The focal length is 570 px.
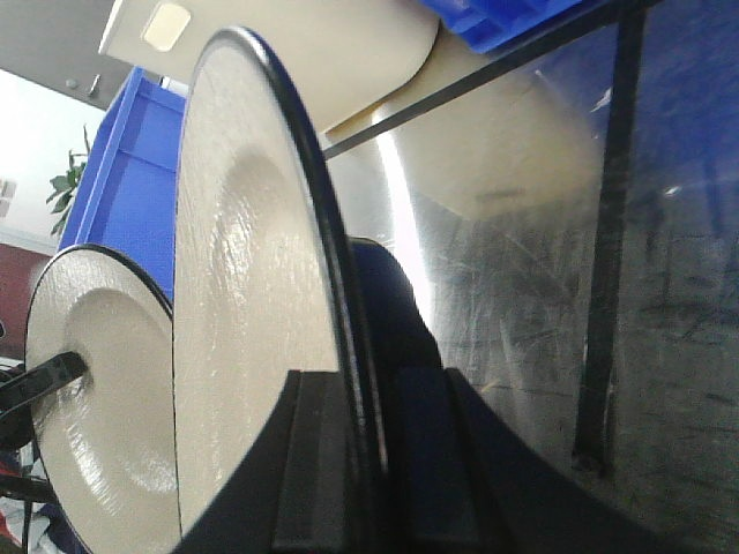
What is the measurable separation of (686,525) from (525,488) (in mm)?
195

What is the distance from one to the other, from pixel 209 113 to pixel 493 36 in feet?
0.92

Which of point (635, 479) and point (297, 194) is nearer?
point (297, 194)

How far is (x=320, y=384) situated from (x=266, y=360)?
0.10m

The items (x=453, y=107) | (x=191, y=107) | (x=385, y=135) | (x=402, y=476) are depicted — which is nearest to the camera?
(x=402, y=476)

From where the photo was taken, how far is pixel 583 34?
0.35 m

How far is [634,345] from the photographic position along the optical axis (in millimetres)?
264

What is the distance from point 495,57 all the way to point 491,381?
9.47 inches

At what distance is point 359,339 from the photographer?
87mm

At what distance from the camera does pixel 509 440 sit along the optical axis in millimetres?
86

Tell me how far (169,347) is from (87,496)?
0.12 m

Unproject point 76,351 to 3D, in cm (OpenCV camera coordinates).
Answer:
(-19.4, 6.2, 38.3)

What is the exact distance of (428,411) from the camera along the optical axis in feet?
0.32

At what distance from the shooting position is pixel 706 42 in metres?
0.28

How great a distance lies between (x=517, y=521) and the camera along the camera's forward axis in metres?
0.07

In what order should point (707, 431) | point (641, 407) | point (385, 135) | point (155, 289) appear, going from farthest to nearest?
1. point (385, 135)
2. point (155, 289)
3. point (641, 407)
4. point (707, 431)

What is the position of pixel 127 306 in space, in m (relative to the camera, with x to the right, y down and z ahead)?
(-0.144, 0.029, 0.345)

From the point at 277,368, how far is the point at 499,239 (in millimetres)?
208

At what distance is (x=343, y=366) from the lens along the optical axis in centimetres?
8.6

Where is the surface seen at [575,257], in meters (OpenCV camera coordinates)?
(0.112, -0.001, 0.306)

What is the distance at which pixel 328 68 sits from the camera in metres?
0.52

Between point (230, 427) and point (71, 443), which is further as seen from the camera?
point (71, 443)

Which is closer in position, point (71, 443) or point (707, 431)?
point (707, 431)
